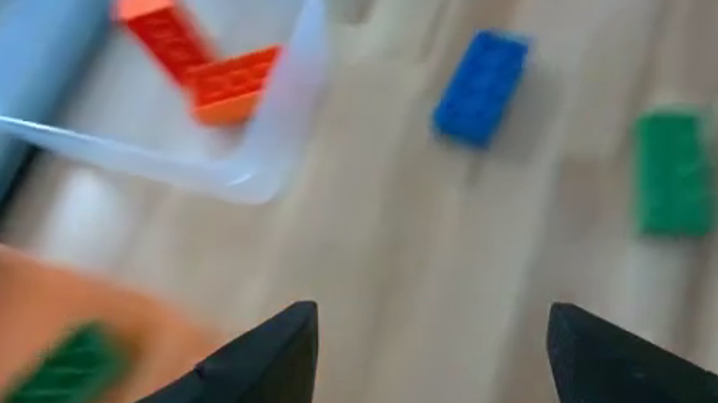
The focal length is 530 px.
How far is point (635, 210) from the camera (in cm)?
27.2
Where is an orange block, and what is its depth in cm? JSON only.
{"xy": [151, 12], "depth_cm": 29.0}
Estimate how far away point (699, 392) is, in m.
0.070
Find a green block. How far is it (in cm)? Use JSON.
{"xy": [676, 176], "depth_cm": 25.6}
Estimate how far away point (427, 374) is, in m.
0.262
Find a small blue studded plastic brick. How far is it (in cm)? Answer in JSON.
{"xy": [472, 108], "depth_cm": 28.6}
